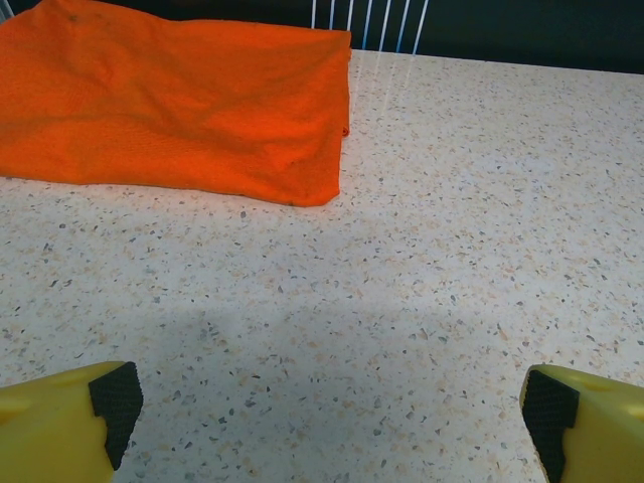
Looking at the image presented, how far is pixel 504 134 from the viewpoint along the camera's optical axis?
313 mm

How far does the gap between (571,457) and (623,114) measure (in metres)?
0.390

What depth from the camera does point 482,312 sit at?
0.199 m

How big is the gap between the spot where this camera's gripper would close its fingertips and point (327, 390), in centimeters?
7.9

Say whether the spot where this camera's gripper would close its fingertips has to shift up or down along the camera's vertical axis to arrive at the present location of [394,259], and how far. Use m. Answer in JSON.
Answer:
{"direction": "up", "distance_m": 0.024}

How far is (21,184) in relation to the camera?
233mm

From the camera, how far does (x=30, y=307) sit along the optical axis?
181 millimetres

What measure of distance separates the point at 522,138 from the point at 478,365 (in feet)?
0.698

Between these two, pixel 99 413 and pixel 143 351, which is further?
pixel 143 351

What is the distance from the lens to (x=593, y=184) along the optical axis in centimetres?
27.9

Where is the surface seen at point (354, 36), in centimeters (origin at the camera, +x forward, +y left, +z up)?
(40.5, -3.4, 21.2)

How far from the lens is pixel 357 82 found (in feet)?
1.153

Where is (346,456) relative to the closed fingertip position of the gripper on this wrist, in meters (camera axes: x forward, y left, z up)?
(0.057, -0.008, -0.049)

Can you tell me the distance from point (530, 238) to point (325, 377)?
0.154m

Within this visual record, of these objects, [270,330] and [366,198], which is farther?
[366,198]

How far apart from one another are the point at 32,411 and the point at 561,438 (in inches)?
3.94

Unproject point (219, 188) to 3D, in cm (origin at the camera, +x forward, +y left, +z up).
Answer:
(23.5, 6.1, 3.1)

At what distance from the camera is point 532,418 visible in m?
0.089

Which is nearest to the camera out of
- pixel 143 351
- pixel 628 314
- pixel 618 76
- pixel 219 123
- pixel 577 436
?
pixel 577 436

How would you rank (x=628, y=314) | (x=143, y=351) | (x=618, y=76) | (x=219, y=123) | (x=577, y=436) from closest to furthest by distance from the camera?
1. (x=577, y=436)
2. (x=143, y=351)
3. (x=628, y=314)
4. (x=219, y=123)
5. (x=618, y=76)

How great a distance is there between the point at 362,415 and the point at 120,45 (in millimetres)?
338

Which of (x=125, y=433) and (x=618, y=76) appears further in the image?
(x=618, y=76)

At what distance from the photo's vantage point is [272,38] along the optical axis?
1.156ft

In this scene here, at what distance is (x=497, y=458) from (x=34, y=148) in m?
0.292

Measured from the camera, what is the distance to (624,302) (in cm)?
21.0

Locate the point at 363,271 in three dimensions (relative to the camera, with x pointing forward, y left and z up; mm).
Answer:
(211, -22, -16)

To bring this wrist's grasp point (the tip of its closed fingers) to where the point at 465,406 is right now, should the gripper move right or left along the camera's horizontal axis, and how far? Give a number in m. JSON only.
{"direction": "right", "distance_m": 0.060}
